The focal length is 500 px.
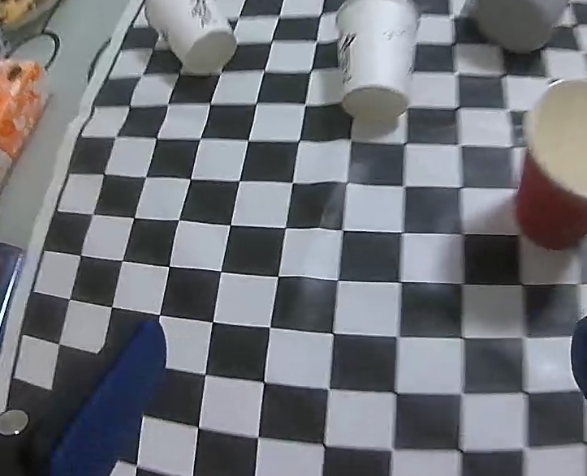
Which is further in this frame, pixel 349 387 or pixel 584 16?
pixel 584 16

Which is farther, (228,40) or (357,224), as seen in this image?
(228,40)

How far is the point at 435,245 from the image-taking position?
0.363 metres

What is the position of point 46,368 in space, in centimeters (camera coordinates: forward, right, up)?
(37.9, -21.2, -11.6)

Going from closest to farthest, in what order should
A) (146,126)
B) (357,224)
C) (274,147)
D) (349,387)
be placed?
(349,387)
(357,224)
(274,147)
(146,126)

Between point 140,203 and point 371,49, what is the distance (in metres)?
0.236

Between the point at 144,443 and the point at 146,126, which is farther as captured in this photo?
the point at 146,126

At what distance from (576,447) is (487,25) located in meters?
0.372

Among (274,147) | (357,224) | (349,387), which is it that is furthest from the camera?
(274,147)

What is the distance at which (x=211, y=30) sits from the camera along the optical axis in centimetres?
42.6

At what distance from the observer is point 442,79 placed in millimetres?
422

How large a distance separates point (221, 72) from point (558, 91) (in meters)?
0.322

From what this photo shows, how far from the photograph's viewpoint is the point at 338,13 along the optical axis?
405mm

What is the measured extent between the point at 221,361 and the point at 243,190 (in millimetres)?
141

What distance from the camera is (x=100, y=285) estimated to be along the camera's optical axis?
0.401m

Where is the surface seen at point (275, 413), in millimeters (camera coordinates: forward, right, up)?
(336, -15, -123)

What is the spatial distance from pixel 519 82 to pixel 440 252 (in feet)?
0.613

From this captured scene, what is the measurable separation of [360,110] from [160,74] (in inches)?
8.81

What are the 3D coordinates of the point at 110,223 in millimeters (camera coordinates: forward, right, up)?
(424, -164, 9)

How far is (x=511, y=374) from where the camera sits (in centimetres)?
31.5

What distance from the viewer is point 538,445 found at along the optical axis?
0.291 m

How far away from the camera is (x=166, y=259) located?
0.400 m

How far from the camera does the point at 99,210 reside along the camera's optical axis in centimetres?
43.1
